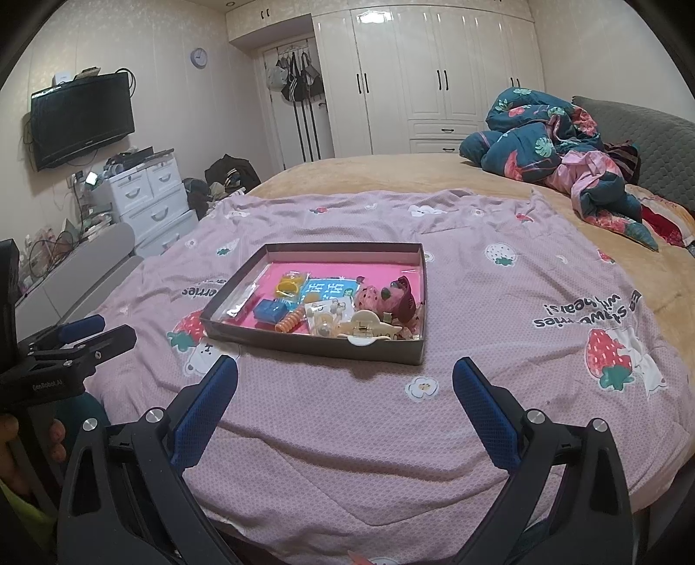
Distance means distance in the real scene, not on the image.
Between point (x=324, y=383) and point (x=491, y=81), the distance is 117.9 inches.
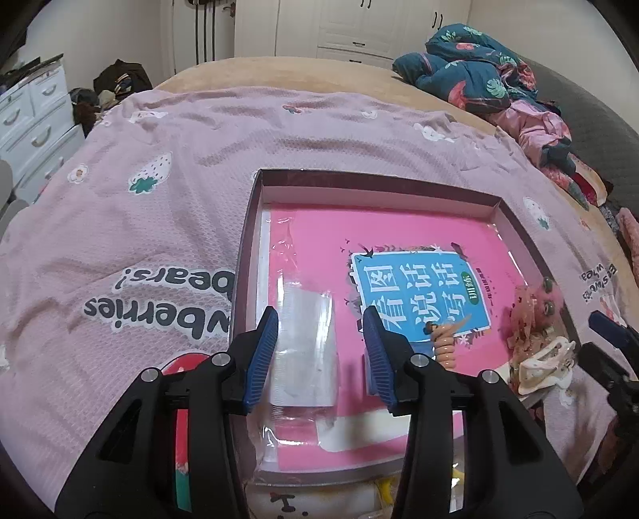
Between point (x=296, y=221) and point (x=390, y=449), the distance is 7.7 inches.
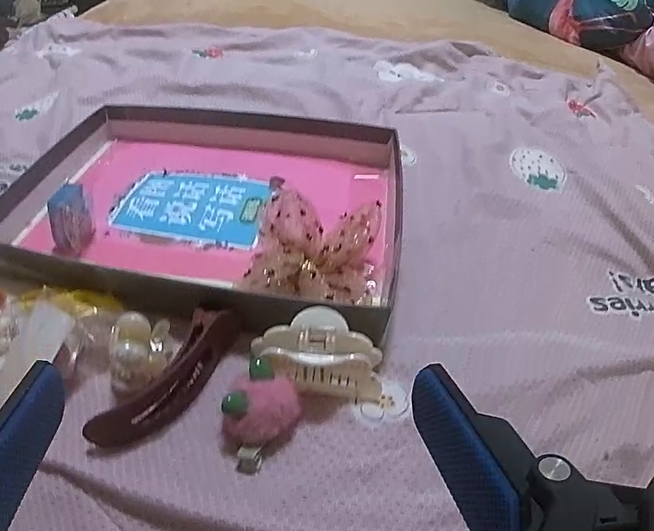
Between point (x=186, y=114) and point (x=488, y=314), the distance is 13.1 inches.
